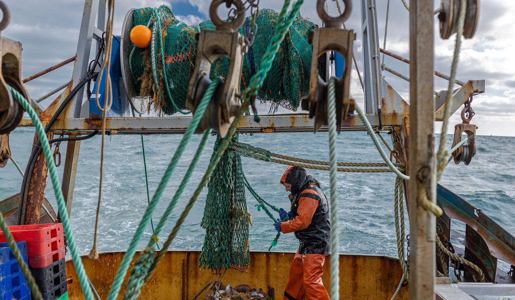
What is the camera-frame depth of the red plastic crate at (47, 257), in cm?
247.7
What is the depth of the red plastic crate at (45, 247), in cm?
247.3
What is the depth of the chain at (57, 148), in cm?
363.7
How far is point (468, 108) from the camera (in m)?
3.39
